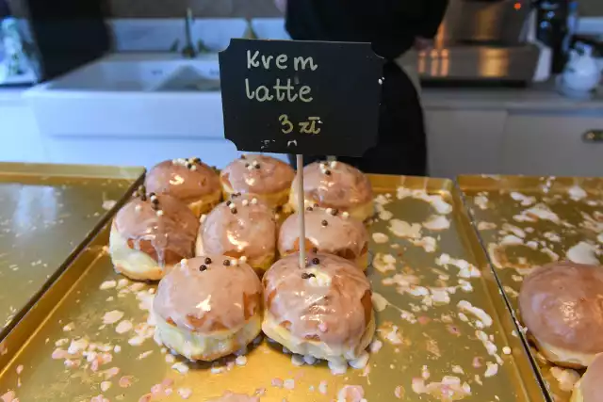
[request] Please verify whether the lens is less than 30 cm from the glazed donut located at (318, 307). (Y/N)
[reply] N
[request] what is distance between the glazed donut located at (318, 307) and the price tag located at (301, 97)
I need it in cm.
[reply] 14.5 cm
[request] What's the camera depth reading for the price tag, in cm?
[reply] 53.2 cm
[request] How far away from the viewer does point (93, 254) sit, in cm?
[reply] 67.9 cm
[request] I want the one farther from the camera, point (55, 255) or point (276, 121).
[reply] point (55, 255)
[request] How long would a straight line from point (93, 254) to point (276, 121) be, in cm?
[reply] 22.8 cm
